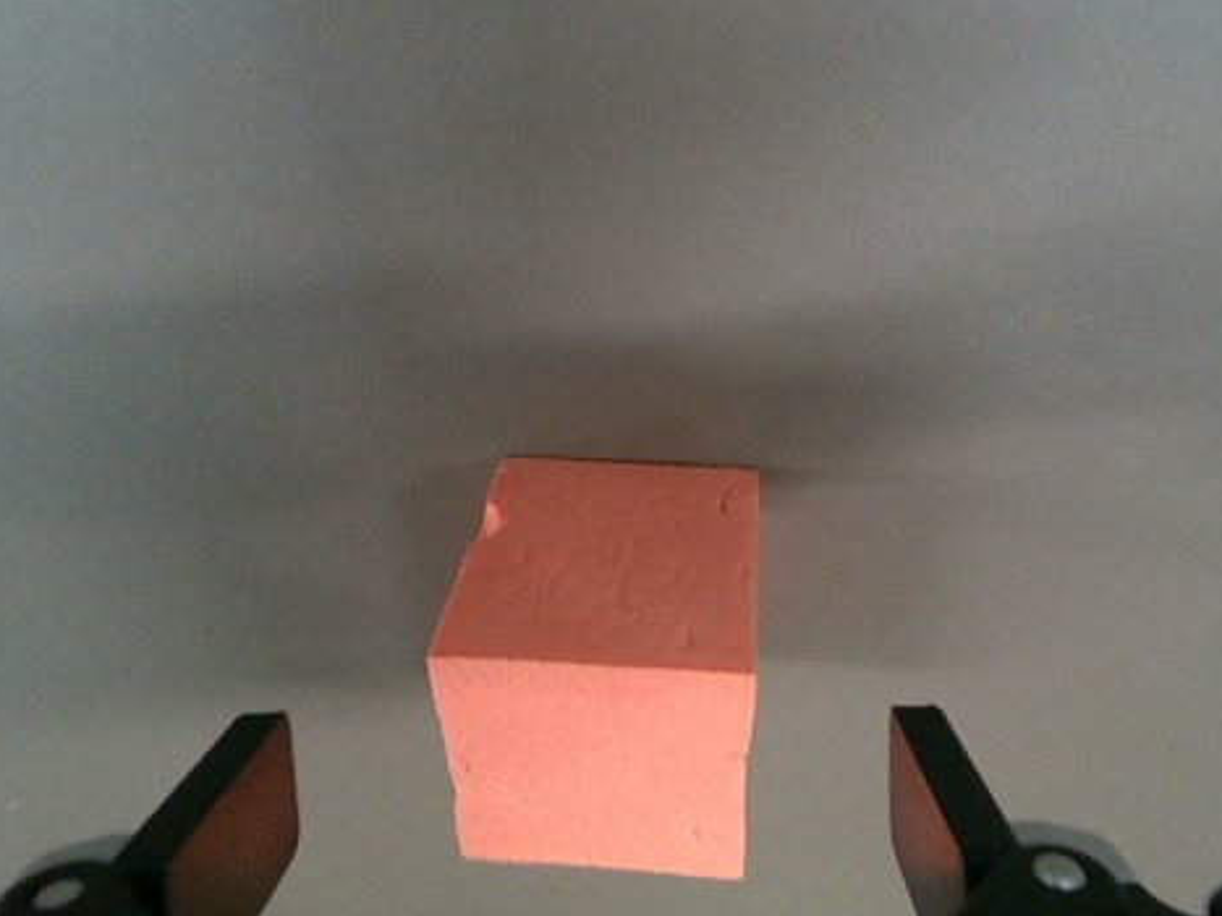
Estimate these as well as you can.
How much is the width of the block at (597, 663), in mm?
Probably around 61 mm.

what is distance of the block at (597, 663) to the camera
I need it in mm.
Approximately 189 mm.

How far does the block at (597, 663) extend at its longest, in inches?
Probably 3 in.

